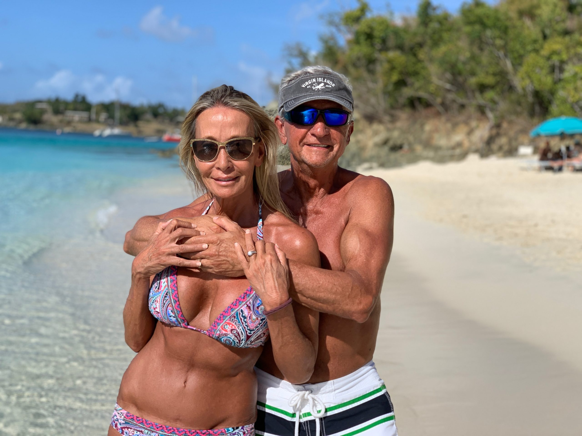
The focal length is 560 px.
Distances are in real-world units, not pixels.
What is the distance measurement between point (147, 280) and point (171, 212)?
0.33 meters

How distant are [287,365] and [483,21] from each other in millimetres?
29634

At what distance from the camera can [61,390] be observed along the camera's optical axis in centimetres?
505

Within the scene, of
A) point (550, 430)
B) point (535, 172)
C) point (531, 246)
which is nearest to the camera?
point (550, 430)

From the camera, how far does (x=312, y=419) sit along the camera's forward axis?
2100 millimetres

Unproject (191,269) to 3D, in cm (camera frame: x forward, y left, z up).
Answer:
(197, 35, -18)

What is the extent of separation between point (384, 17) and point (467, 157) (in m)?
12.7

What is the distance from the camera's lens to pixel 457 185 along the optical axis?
17578 millimetres

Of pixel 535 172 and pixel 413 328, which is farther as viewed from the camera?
pixel 535 172

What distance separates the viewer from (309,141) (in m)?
2.20

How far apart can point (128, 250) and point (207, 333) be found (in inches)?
21.8

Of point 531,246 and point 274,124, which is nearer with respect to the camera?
point 274,124

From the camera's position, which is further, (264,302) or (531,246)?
(531,246)

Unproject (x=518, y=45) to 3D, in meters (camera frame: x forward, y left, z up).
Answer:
(26.62, -10.80, 8.18)

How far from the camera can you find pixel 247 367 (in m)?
2.06

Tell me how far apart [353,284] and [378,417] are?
0.59m

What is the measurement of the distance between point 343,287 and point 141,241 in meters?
0.80

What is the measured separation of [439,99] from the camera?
1219 inches

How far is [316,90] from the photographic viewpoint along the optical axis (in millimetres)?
2096

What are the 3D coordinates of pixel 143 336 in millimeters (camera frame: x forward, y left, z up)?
(2113, 555, -447)

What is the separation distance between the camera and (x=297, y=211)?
7.66ft

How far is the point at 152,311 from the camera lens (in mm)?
2002

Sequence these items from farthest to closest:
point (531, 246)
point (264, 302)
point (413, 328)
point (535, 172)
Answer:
1. point (535, 172)
2. point (531, 246)
3. point (413, 328)
4. point (264, 302)
